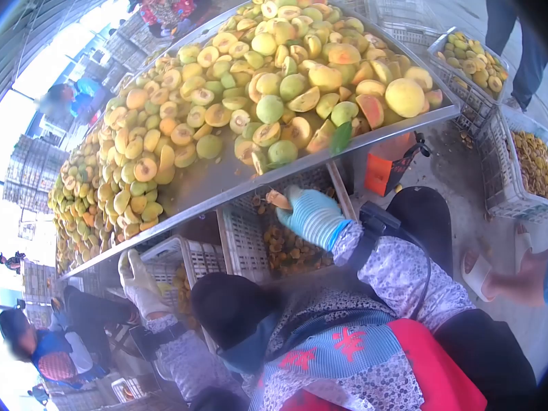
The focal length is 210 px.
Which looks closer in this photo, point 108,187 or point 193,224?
point 108,187

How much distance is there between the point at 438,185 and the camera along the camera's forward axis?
655 millimetres

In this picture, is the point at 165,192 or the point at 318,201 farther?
the point at 165,192

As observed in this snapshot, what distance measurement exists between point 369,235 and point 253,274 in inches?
17.89

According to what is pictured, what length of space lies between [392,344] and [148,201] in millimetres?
606

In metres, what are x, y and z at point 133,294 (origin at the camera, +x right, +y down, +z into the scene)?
(-0.259, 0.164, 0.300)

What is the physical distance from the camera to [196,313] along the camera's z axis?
1.194 ft

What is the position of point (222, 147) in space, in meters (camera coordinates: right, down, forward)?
(-0.126, -0.143, 0.495)

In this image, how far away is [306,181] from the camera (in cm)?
82.2

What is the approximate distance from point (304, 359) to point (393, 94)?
1.416 feet

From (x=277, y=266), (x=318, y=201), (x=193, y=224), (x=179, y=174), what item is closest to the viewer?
(x=318, y=201)

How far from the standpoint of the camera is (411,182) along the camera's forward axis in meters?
0.678

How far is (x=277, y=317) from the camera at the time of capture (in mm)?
371

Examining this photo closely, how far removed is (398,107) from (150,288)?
21.66 inches

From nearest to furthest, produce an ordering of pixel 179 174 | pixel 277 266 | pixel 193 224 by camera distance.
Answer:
pixel 179 174 < pixel 277 266 < pixel 193 224

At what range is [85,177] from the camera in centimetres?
66.5

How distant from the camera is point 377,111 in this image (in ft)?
1.014

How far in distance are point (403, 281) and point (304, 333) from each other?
200 millimetres

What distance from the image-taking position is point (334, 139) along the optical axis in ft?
1.108

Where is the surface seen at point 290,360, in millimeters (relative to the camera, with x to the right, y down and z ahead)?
(24, 205, 224)

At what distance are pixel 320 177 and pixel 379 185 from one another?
0.796ft

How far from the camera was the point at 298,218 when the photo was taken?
0.337 m
